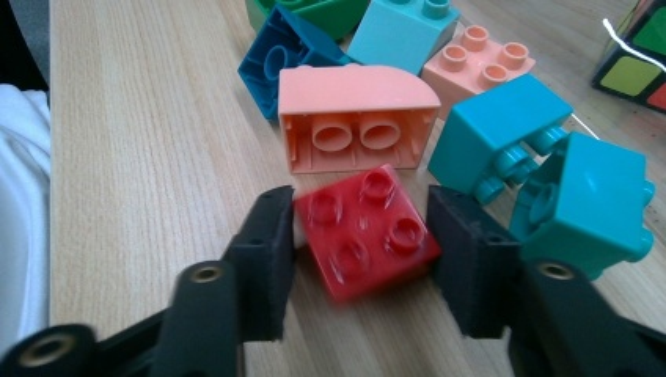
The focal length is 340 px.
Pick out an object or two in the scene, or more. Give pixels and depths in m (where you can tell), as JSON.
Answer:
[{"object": "pink brick", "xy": [357, 118]}, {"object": "red brick", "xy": [365, 228], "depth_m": 0.089}]

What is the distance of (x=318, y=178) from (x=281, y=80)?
0.037 m

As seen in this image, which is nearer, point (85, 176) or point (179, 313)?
point (179, 313)

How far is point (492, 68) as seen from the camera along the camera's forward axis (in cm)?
12.1

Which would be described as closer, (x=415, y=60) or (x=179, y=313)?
(x=179, y=313)

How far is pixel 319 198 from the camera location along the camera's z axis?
9.0cm

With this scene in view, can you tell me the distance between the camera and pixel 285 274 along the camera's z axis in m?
0.079

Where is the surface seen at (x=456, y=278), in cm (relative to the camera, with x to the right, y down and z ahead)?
(2.7, 2.0, 7.6)

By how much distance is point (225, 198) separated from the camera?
120 millimetres

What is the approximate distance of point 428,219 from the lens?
92mm

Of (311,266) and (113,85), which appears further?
(113,85)

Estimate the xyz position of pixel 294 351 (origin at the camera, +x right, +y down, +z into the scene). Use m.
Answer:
(-0.011, 0.045, 0.095)

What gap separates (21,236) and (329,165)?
14.7 cm

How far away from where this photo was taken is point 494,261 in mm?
67

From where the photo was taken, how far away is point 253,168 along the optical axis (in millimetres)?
127

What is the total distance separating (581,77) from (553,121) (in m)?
0.079

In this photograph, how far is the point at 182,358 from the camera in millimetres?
46
